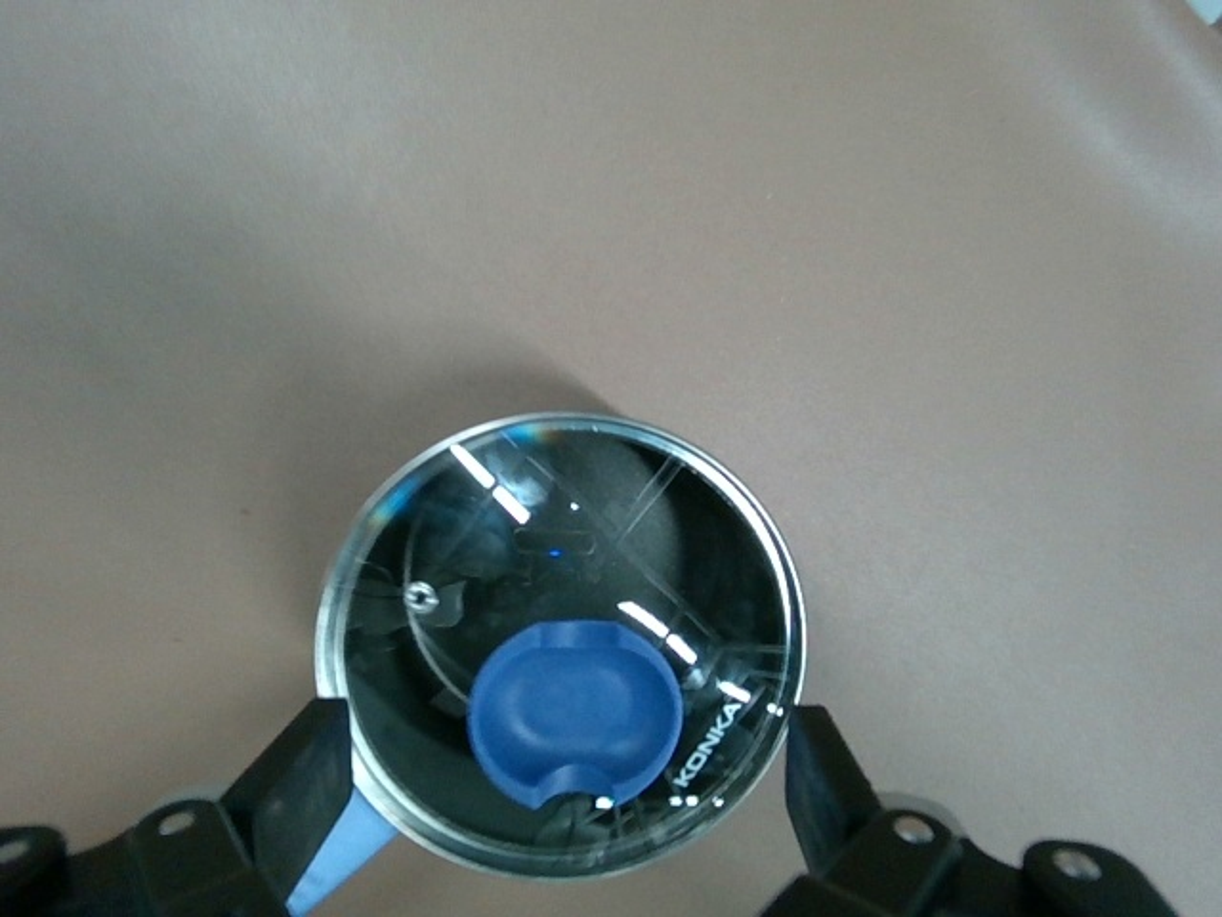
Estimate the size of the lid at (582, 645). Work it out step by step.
True size ≈ 16.9 cm
Endpoints: (317, 645), (802, 645)
Size in the image = 802 − 317 = 485 px
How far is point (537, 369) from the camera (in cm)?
32.8
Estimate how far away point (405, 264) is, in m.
0.32
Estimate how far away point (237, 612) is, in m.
0.33
